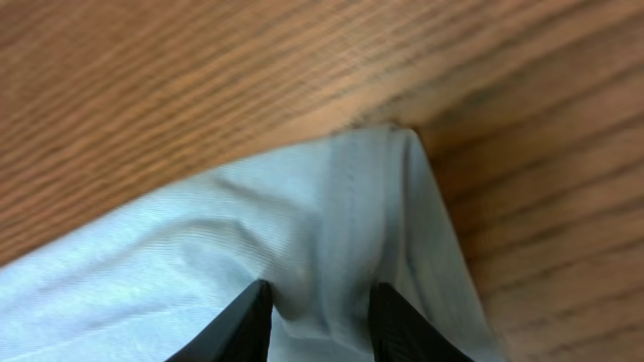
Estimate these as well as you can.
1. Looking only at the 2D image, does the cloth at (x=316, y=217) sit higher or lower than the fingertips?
In the 2D image, the cloth at (x=316, y=217) appears higher than the fingertips.
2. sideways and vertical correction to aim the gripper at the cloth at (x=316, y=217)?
Correction is 0.1 cm to the left and 1.9 cm up.
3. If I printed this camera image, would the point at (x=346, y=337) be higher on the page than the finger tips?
No.
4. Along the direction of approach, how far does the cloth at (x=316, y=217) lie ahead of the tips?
1.5 cm more.
